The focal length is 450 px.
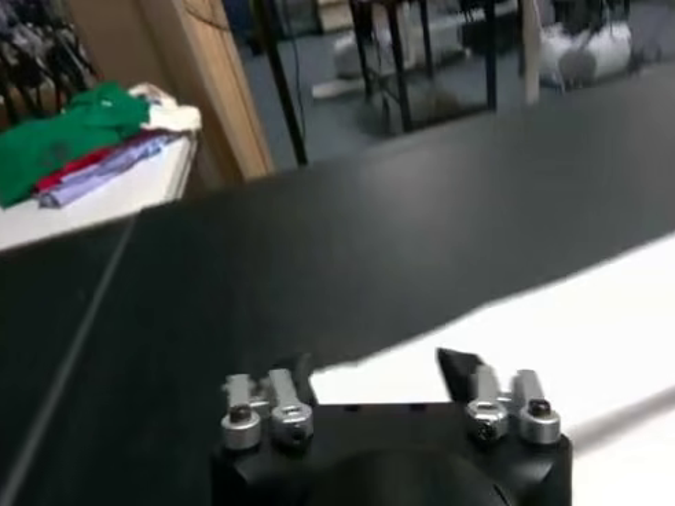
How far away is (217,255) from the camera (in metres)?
0.50

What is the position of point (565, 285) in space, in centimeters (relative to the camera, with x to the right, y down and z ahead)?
(17.8, 2.5, 34.2)

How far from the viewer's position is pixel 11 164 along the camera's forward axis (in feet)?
2.63

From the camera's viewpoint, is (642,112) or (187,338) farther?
(642,112)

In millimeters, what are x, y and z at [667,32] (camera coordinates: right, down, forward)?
(2200, -1469, 2889)

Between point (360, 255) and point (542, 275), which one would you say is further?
point (360, 255)

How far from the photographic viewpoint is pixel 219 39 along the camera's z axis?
1.67 m

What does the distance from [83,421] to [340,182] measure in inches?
14.41

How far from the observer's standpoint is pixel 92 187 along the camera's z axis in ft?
2.48

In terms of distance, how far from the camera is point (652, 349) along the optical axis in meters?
0.28

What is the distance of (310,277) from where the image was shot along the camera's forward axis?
43.4cm

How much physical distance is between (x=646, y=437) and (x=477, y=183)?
1.034 ft

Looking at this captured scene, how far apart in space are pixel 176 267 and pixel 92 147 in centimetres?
44.0

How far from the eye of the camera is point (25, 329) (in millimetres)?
472

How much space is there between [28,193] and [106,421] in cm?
59.2

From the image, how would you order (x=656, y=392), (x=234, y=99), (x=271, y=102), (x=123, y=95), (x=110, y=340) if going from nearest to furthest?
(x=656, y=392)
(x=110, y=340)
(x=123, y=95)
(x=234, y=99)
(x=271, y=102)

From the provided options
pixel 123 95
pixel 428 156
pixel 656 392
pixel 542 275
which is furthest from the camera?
pixel 123 95

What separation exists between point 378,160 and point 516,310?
318mm

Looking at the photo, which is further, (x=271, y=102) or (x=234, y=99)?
(x=271, y=102)

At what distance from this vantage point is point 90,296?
493mm

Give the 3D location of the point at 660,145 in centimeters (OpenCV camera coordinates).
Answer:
(35.5, -11.8, 47.6)

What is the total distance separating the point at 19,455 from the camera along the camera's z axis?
343mm

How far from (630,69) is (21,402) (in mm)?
3160
